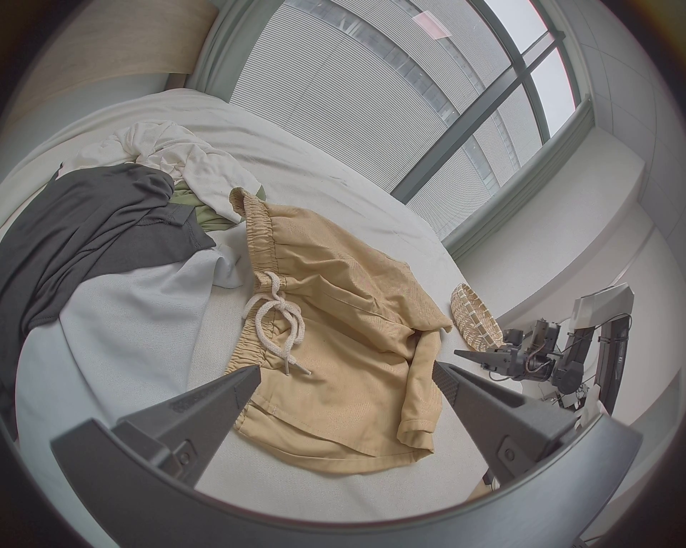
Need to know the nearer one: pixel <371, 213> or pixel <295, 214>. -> It looks like pixel <295, 214> is nearer.
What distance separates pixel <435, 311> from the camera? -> Somewhere near 30.1 cm.
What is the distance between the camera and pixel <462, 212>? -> Its depth is about 145.9 cm.
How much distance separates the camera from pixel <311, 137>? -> Estimated at 98.0 cm.
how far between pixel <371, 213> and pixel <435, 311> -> Looks like 44.8 cm.
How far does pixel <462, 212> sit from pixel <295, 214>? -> Approximately 176.5 cm.
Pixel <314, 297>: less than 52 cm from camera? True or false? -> True
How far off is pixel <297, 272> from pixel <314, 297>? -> My estimate is 3.9 cm.
